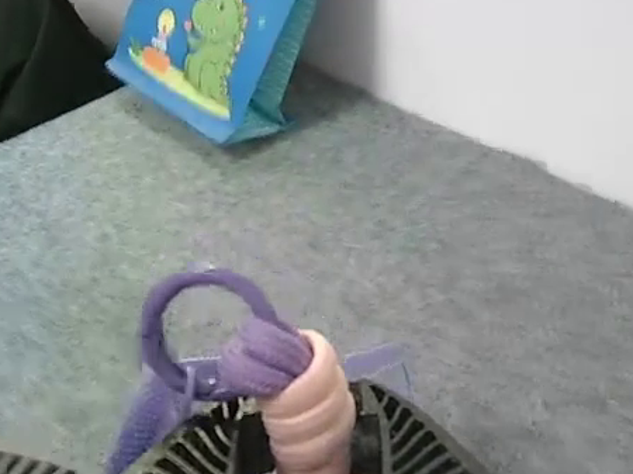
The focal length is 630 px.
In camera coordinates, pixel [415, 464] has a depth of 0.10 m.
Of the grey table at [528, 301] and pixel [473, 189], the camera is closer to the grey table at [528, 301].
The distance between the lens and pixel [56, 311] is 0.45 m.
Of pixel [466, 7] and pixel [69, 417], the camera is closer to pixel [69, 417].
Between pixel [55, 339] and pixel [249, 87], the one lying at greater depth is pixel [249, 87].
